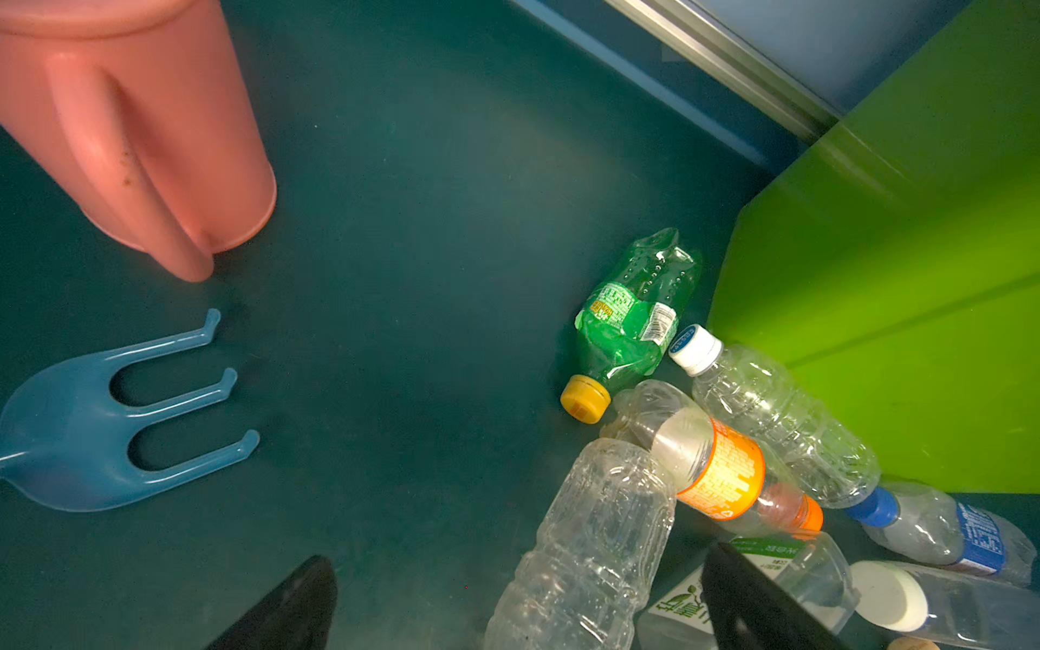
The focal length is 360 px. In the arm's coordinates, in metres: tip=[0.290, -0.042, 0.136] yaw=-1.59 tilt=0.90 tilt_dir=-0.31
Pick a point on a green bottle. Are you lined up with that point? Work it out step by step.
Green bottle: at (626, 321)
Spot straight below the gripper: (430, 541)
Offset right in the picture ≈ 0.122 m
Offset up in the picture ≈ 0.130 m
Picture right, in the arm's axes = (cos(yaw), sin(yaw)) = (cos(-1.59), sin(-1.59)) = (-0.019, -1.000)
Picture up, in the arm's axes = (-sin(yaw), cos(yaw)) = (1.000, -0.019)
Move = offset right * picture right + offset up * picture up = 0.122 * (-0.019, -1.000) + 0.130 * (1.000, -0.019) = (0.128, -0.124) m
Target = tip + move = (0.290, -0.042) + (0.128, -0.124) = (0.418, -0.166) m
Length of the move = sqrt(0.128^2 + (-0.124)^2) = 0.178 m
Lined up (within 0.02 m)? 0.178 >= 0.02, so no
